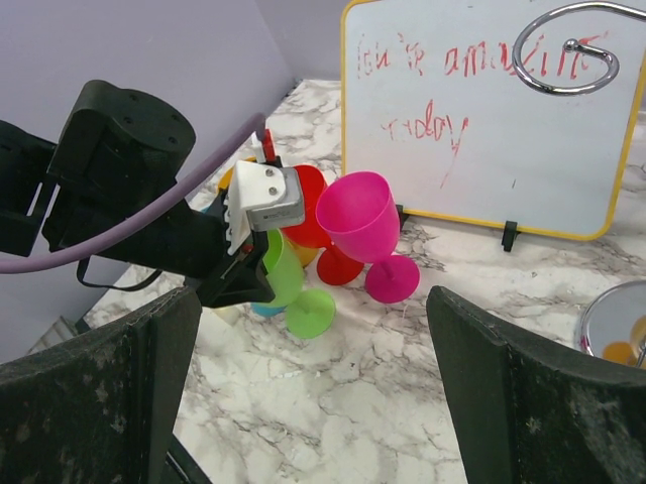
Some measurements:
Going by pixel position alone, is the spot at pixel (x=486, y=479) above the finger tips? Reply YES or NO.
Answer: NO
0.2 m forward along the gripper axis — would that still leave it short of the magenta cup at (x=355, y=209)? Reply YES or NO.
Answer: YES
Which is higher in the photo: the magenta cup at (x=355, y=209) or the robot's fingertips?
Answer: the magenta cup at (x=355, y=209)
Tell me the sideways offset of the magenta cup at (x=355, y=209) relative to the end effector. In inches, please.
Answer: right: 1.7 in
